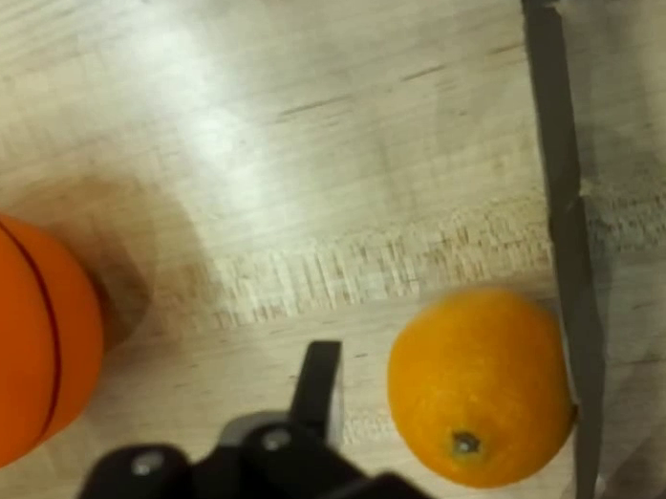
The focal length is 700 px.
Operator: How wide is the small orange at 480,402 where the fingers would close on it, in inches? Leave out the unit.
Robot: 1.9
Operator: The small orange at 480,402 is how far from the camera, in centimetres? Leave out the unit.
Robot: 17.6
